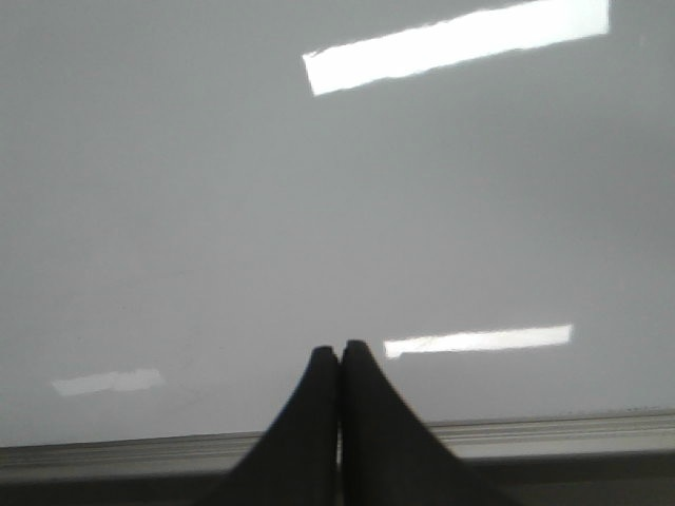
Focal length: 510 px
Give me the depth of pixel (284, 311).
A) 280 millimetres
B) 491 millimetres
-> A) 280 millimetres
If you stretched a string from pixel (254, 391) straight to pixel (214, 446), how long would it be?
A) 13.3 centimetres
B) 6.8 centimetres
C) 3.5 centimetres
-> C) 3.5 centimetres
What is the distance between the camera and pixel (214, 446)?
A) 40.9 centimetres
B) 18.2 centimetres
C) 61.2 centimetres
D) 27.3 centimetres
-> D) 27.3 centimetres
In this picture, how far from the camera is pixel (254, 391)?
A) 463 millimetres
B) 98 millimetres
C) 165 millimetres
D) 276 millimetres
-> D) 276 millimetres
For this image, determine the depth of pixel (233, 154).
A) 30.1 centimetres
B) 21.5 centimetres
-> A) 30.1 centimetres
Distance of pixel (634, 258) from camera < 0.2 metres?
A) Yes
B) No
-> B) No
